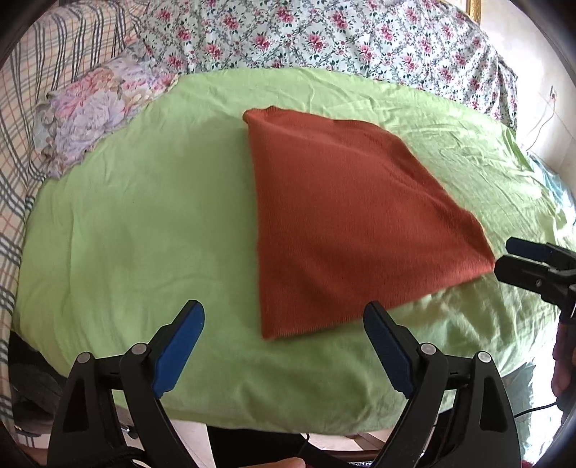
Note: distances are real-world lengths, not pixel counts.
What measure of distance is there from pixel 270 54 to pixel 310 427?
0.778m

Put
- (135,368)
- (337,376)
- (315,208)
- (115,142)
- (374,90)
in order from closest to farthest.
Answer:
1. (135,368)
2. (337,376)
3. (315,208)
4. (115,142)
5. (374,90)

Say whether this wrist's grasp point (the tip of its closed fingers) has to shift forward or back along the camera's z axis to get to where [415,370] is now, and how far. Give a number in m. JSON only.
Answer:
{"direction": "back", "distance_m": 0.071}

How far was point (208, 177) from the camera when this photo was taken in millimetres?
282

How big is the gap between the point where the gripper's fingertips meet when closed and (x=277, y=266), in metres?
0.043

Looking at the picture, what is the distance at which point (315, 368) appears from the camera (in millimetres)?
154

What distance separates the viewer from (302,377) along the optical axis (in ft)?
0.491

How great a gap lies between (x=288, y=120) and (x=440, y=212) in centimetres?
25.0

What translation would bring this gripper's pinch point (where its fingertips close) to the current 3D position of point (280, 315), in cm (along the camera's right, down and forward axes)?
(-0.3, 2.0, 2.9)

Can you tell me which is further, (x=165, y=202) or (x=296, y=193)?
(x=165, y=202)

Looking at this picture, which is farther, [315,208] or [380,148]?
[380,148]

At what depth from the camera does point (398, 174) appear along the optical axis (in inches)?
9.68

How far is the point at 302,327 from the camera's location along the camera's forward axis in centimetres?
15.6

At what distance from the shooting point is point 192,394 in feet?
0.446

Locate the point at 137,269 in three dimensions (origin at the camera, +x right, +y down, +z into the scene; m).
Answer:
(-0.155, 0.029, 0.196)

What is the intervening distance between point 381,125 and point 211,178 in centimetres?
37.6

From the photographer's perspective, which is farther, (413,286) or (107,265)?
(107,265)

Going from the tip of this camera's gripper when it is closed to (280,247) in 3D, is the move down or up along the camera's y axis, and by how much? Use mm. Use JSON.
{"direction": "up", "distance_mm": 31}

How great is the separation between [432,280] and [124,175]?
1.452 feet

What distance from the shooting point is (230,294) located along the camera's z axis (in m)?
0.188

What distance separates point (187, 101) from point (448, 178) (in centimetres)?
59.0

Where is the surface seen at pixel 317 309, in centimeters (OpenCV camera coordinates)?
(2.4, 5.0, 15.9)

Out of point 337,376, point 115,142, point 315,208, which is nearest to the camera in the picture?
point 337,376

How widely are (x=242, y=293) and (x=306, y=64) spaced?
0.655m

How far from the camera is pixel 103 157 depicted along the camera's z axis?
1.056ft

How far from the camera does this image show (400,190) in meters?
0.219

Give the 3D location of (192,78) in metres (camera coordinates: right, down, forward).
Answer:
(-0.274, -0.489, 0.489)
